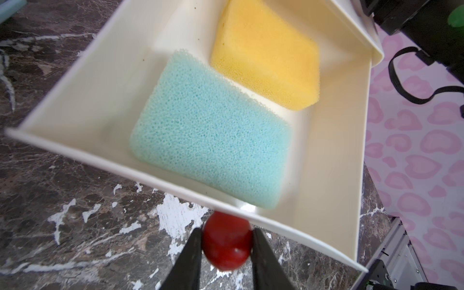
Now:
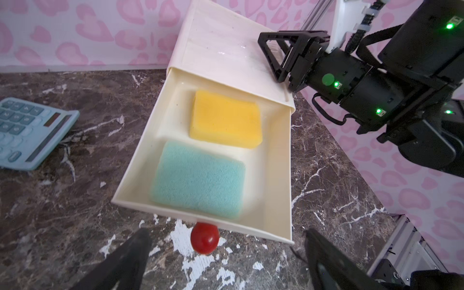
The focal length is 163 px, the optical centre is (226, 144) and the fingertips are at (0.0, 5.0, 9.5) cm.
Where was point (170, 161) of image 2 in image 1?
[179, 89]
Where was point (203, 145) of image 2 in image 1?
[231, 82]
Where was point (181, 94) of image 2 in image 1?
out of view
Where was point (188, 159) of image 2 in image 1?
[210, 94]
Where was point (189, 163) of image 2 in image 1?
[211, 103]
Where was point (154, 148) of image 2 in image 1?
[148, 67]
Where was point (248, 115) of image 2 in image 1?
[304, 56]
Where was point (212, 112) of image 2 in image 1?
[255, 30]
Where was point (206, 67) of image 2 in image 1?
out of view
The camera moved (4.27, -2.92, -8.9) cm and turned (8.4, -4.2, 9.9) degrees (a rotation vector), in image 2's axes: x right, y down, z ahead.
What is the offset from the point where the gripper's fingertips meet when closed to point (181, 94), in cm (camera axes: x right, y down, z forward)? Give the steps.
In image 1: out of view, so can't triangulate
Depth: about 24.1 cm
Right of the camera: about -6.6 cm
Down from the camera: about -7.0 cm
Offset = (right, down, depth) - fingertips = (-6.6, -7.0, 24.1) - (0.0, 5.0, 9.5) = (-6.6, -12.0, 14.6) cm
If I closed now, would that point be between the fingertips? no
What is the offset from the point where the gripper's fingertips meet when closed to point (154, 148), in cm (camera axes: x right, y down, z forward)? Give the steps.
In image 1: (148, 67)
Lens distortion: small
With the camera's turn undone = (148, 67) rotated by (-8.4, 4.2, -9.9) degrees = (157, 108)
Shift in y = 108 - 148 = -40 px
Pixels from centre = 108 - 144 = -36 px
Depth = (focal length * move down - pixels from centre * move ahead) / shift = (163 * (-2.92) - (-36) * (-8.9)) / (-40) = (-475.96 - 320.4) / (-40) = -796.36 / (-40) = 19.9 cm
Right of the camera = (x - centre x) * depth / focal length = (154 - 226) * 19.9 / 163 = -8.8 cm
Down from the camera = (y - centre y) * depth / focal length = (148 - 144) * 19.9 / 163 = 0.5 cm
Offset = (right, down, depth) - fingertips = (-8.8, 0.5, 19.9) - (0.0, 5.0, 9.5) = (-8.8, -4.5, 10.4) cm
If I closed now, would that point be between the fingertips? no
